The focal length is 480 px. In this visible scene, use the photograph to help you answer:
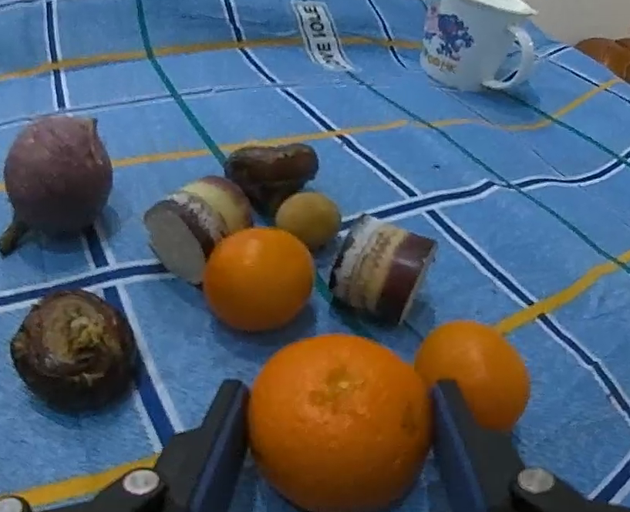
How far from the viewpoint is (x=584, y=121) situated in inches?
14.37

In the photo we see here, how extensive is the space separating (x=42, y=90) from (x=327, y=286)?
25.6cm

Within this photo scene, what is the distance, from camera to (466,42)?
1.228 feet

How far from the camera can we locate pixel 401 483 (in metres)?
0.099

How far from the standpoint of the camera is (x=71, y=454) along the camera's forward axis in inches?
4.48

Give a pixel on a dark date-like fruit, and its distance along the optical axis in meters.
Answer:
(271, 170), 0.201 meters

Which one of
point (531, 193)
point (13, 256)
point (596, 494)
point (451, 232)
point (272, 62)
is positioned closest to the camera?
point (596, 494)

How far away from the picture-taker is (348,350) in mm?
111

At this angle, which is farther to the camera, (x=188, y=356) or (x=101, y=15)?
(x=101, y=15)

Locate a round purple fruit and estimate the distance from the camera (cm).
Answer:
[58,185], 15.6 cm

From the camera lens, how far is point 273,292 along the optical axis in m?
0.148

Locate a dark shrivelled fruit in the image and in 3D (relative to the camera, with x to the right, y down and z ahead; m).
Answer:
(74, 351), at (-0.069, 0.026, 0.120)

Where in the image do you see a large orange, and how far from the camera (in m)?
(340,424), 0.096 m

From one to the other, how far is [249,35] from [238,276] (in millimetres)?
301

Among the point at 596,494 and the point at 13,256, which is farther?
the point at 13,256

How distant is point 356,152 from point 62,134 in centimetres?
16.2

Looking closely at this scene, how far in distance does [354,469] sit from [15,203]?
156 millimetres

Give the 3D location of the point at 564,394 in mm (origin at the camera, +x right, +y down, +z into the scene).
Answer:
(94, 52, 155)

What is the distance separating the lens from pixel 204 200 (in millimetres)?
162

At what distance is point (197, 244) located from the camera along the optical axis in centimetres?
15.6

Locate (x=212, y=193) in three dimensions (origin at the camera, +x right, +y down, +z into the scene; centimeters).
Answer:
(-3.7, -2.3, 16.7)

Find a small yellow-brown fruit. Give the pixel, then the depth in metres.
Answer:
[305,220], 0.188 metres
